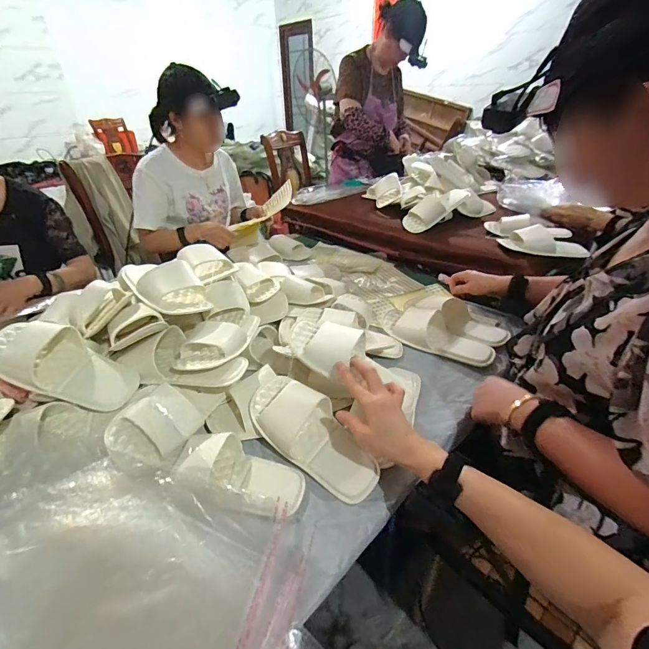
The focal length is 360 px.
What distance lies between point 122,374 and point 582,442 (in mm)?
654

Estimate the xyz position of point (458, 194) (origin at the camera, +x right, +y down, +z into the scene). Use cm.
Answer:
(39.8, -38.9, 106.7)

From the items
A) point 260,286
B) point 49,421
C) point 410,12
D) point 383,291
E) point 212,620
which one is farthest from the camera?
point 410,12

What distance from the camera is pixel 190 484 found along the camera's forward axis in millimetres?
482

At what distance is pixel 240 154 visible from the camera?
98.41 inches

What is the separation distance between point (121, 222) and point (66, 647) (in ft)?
4.247

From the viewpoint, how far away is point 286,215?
1360 mm

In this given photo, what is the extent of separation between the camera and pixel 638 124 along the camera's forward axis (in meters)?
0.379

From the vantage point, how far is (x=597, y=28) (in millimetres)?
380

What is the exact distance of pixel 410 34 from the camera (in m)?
1.295

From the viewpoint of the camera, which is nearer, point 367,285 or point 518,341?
point 518,341

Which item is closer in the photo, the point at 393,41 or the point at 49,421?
the point at 49,421

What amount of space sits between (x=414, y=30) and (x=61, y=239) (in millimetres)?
1382

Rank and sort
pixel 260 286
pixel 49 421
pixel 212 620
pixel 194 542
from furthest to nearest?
1. pixel 260 286
2. pixel 49 421
3. pixel 194 542
4. pixel 212 620

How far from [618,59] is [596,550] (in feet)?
1.612

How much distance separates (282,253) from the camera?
1.113 m

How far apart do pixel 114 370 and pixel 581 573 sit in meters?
0.652

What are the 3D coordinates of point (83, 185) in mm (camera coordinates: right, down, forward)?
(-834, -482, 1241)

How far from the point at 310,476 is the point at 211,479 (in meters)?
0.138

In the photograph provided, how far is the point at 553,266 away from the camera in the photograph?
887 mm

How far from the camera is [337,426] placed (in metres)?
0.551

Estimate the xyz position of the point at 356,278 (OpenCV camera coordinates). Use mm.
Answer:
(90, -129, 1009)

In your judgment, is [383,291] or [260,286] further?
[383,291]
